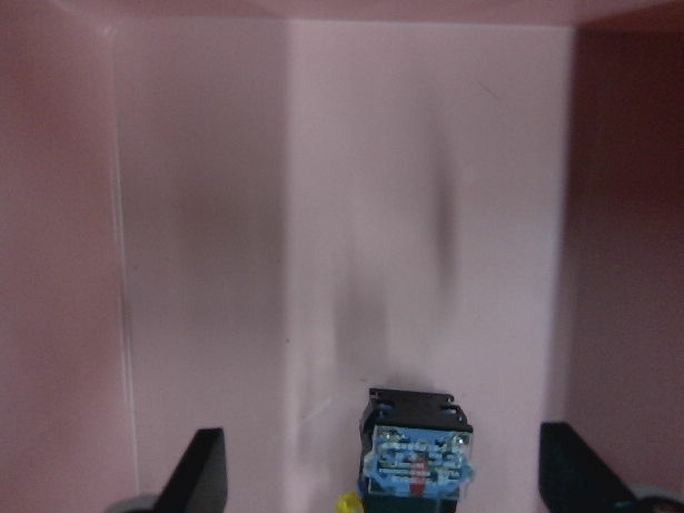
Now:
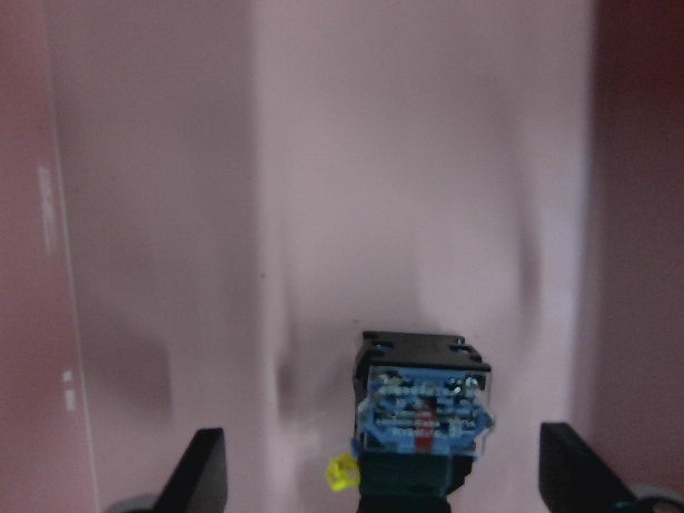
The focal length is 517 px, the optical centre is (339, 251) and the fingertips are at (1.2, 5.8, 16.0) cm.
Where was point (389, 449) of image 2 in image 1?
[388, 492]
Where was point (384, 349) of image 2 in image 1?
[387, 410]
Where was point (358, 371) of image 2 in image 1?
[365, 426]
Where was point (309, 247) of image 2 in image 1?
[327, 318]
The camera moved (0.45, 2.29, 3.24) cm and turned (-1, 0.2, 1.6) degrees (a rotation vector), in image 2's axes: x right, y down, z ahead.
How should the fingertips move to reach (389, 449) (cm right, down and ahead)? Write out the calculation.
Match in image 1: (388, 492)
Lens distortion: small
Without the rotation = (388, 492) rotated by (1, -0.2, -1.6) degrees = (392, 480)
Shift in y = 480 - 449 = 31 px
Pixels from centre = 480 - 251 = 229 px
Depth = (focal length * move down - pixels from centre * move ahead) / shift = (517 * 2.29 - 229 * 3.24) / 31 = (1183.93 - 741.96) / 31 = 441.97 / 31 = 14.3 cm
Right of the camera = (x - centre x) * depth / focal length = (389 - 339) * 14.3 / 517 = 1.4 cm
Down from the camera = (y - centre y) * depth / focal length = (449 - 251) * 14.3 / 517 = 5.5 cm
From the fingertips = (right, down, depth) - fingertips = (1.4, 5.5, 14.3) - (1.2, 5.8, 16.0) = (0.2, -0.3, -1.7) cm
Is that point where the fingertips would close? yes
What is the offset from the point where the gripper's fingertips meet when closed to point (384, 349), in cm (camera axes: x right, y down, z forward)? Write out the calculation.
Match in image 1: (387, 410)
Lens distortion: small
Without the rotation = (387, 410) rotated by (1, -0.2, -1.6) degrees = (389, 399)
Shift in y = 399 - 349 = 50 px
Pixels from centre = 399 - 251 = 148 px
Depth = (focal length * move down - pixels from centre * move ahead) / shift = (517 * 2.29 - 148 * 3.24) / 50 = (1183.93 - 479.52) / 50 = 704.41 / 50 = 14.1 cm
Right of the camera = (x - centre x) * depth / focal length = (384 - 339) * 14.1 / 517 = 1.2 cm
Down from the camera = (y - centre y) * depth / focal length = (349 - 251) * 14.1 / 517 = 2.7 cm
From the fingertips = (right, down, depth) - fingertips = (1.2, 2.7, 14.1) - (1.2, 5.8, 16.0) = (0.0, -3.1, -1.9) cm
Is that point where the fingertips would close? no
